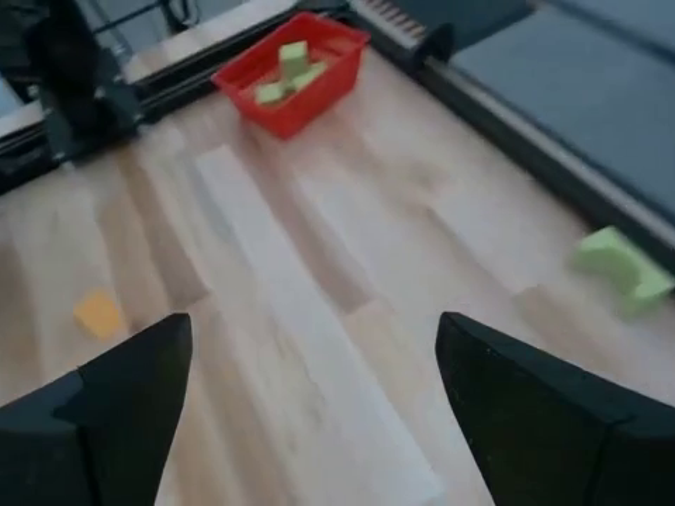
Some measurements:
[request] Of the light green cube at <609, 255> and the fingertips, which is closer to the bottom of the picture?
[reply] The fingertips.
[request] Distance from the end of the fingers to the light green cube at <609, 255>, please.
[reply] About 346 millimetres.
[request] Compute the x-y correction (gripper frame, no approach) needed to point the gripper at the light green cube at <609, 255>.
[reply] 247 millimetres to the right / 66 millimetres down.
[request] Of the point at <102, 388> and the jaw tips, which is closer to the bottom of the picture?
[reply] The point at <102, 388>.
